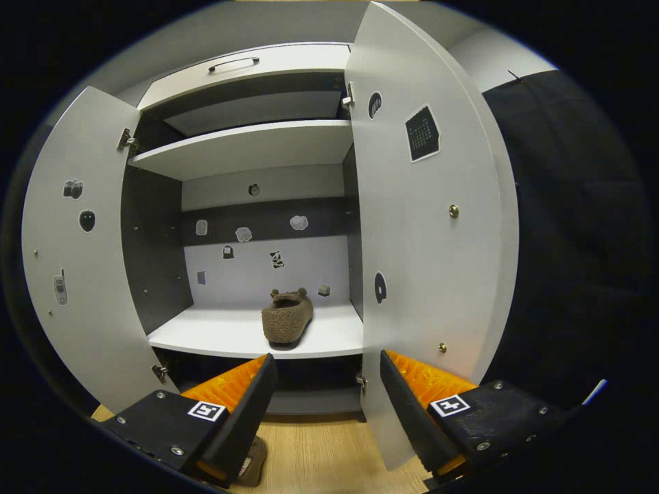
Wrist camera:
Looking at this photo, what's the depth of the surface at <211, 333> (cm)? Answer in JSON. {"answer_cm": 41.1}
Is it the case that the surface at <273, 274> is closer to the camera than the surface at <465, 255>? Answer in JSON. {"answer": false}
Camera distance of the surface at <307, 259> (cm)? Answer in JSON. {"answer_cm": 63.3}
Do you think the surface at <330, 219> or the surface at <410, 221> is closer to the camera? Answer in JSON. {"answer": "surface at <410, 221>"}
i need the depth for the surface at <447, 344>
[cm] Answer in JSON. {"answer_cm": 11.7}
If I drew a straight line from the surface at <447, 344> to the surface at <410, 221>, how long would it be (cm)? Answer in JSON. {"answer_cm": 11.4}
